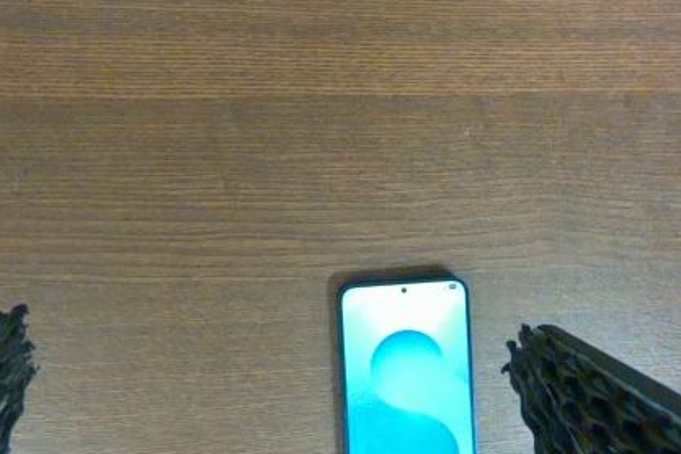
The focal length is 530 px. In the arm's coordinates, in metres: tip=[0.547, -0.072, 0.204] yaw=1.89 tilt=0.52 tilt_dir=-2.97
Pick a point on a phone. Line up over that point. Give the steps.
Phone: pixel (407, 373)
Going straight down, the gripper lands at: (248, 240)
Error right in the image ≈ 0.090 m
Error up in the image ≈ -0.074 m
Image right, in the arm's axes = (cos(yaw), sin(yaw)) = (cos(1.89), sin(1.89)) = (-0.314, 0.949)
Image up, in the arm's axes = (-sin(yaw), cos(yaw)) = (-0.949, -0.314)
Move = error right × image right + error up × image up = 0.090 × (-0.314, 0.949) + (-0.074) × (-0.949, -0.314) = (0.042, 0.109) m
Target = tip + move = (0.547, -0.072) + (0.042, 0.109) = (0.589, 0.037) m
Distance to move = √(0.042² + 0.109²) = 0.117 m
Already lined up (within 0.02 m)? 0.117 ≥ 0.02, so no
